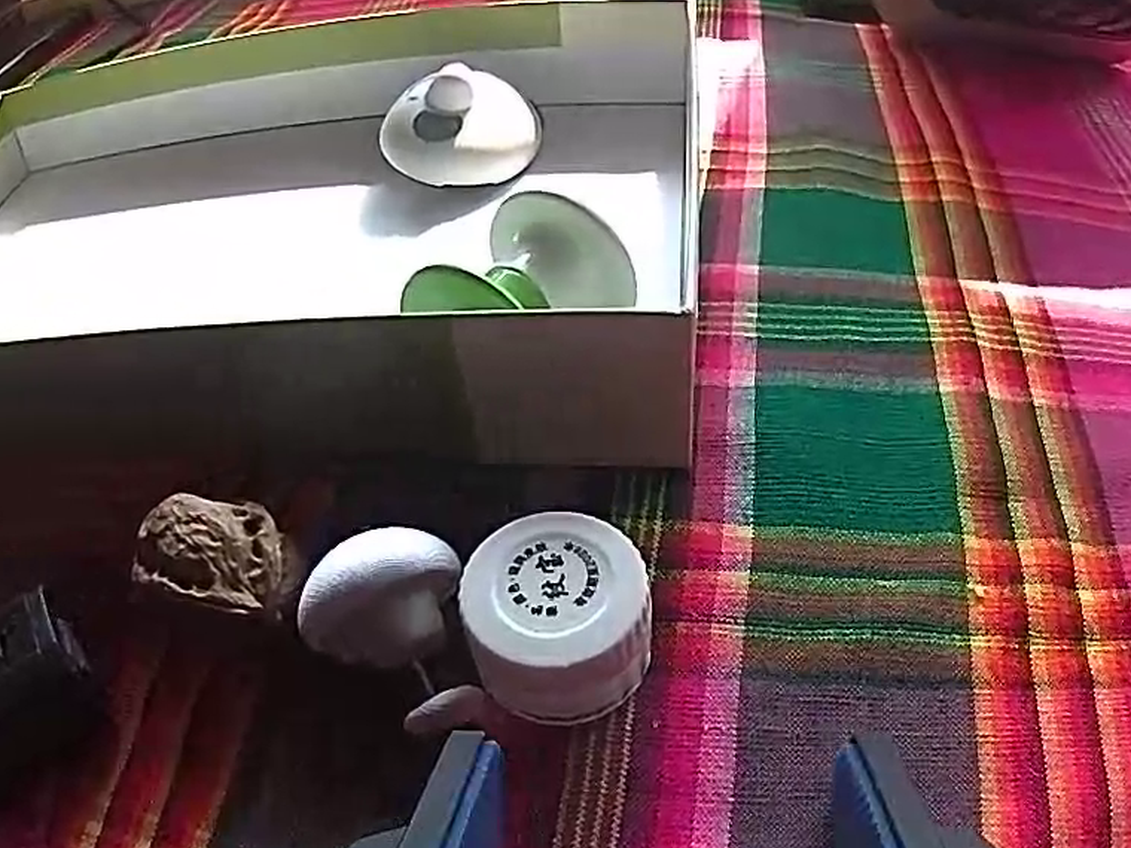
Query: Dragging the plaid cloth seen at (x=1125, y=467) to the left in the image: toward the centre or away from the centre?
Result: toward the centre
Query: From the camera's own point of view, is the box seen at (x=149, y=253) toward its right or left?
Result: left
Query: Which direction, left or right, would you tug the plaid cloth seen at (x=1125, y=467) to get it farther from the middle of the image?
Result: right
